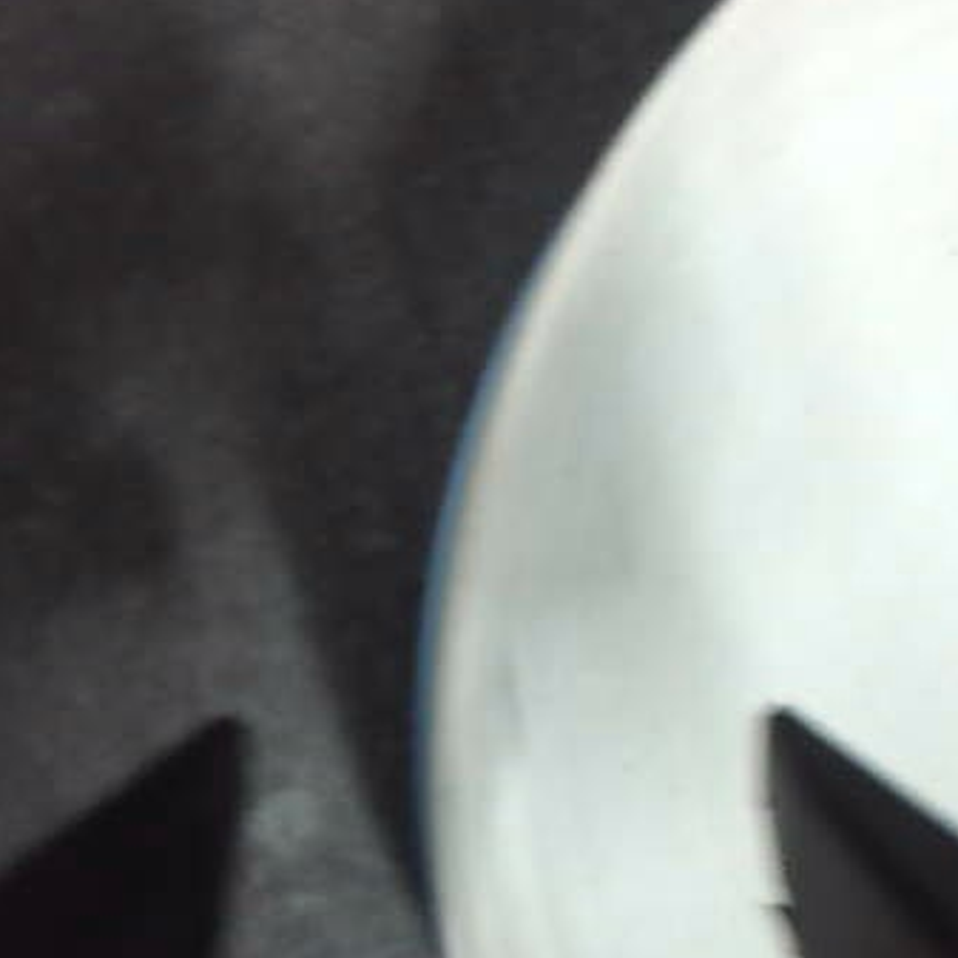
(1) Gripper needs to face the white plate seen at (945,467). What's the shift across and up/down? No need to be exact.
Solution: 2 inches to the right / 1 inch up.
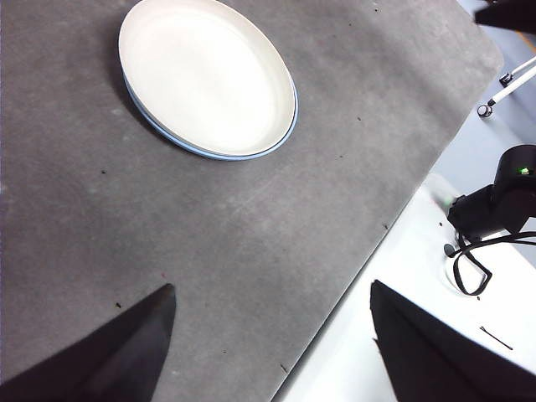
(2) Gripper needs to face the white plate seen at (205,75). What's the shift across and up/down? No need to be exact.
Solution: 3 inches to the left / 2 inches up.
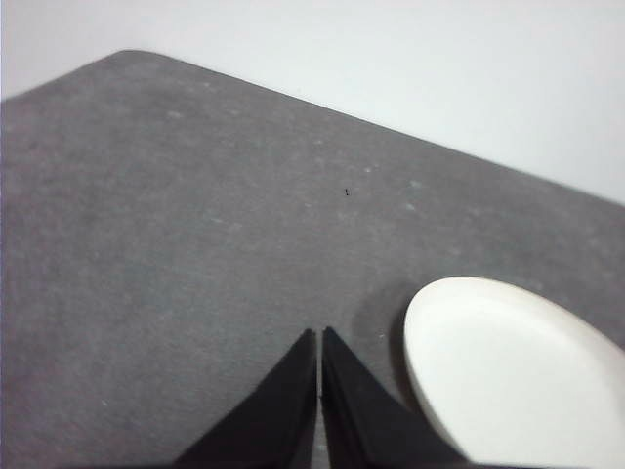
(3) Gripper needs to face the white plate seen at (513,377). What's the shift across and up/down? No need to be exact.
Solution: 5 inches to the right / 5 inches down.
